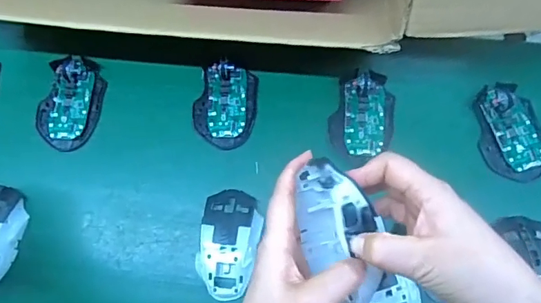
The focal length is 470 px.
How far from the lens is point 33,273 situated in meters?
0.527

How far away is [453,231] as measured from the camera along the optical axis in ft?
0.920

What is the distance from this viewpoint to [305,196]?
1.122 feet

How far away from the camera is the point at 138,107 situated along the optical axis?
56.7cm

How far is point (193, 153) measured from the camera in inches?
21.43

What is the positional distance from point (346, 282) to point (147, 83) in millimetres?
395

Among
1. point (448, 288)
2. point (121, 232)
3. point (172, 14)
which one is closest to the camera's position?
point (448, 288)

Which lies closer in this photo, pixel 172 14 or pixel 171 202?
pixel 171 202

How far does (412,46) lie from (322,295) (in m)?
0.402

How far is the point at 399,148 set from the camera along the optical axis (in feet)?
1.781

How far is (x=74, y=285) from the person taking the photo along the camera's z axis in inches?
20.57

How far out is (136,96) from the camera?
1.875 ft

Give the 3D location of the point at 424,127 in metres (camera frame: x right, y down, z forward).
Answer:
(0.182, -0.028, 0.550)

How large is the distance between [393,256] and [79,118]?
429 millimetres

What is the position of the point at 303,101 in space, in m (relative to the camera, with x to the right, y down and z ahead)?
(0.040, -0.061, 0.567)

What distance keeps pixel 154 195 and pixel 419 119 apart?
0.324 metres

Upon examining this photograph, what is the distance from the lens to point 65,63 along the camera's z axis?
57.0 centimetres

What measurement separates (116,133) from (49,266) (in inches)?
6.66

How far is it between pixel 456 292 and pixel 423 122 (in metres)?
0.315

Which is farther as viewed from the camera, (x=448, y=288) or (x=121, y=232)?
(x=121, y=232)

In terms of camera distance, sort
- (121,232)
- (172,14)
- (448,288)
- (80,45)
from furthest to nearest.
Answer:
(172,14), (80,45), (121,232), (448,288)

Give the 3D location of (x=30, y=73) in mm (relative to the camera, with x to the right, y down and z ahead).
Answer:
(-299, -98, 580)
